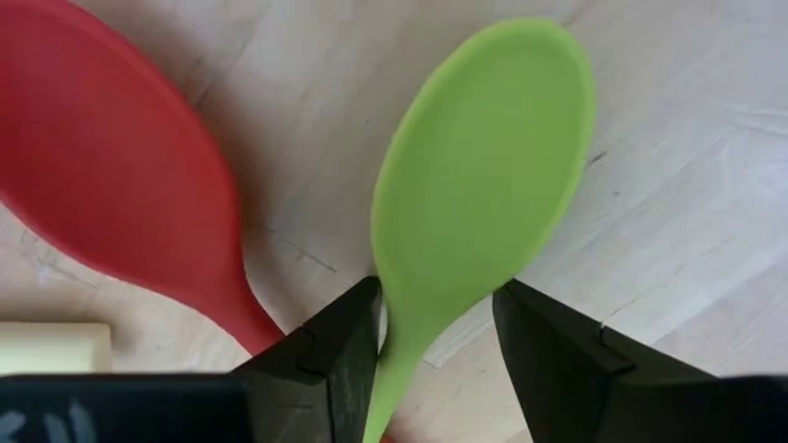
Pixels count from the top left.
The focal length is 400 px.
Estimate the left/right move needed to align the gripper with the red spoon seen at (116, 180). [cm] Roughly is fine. 7 cm left
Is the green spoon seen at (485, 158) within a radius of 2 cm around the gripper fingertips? No
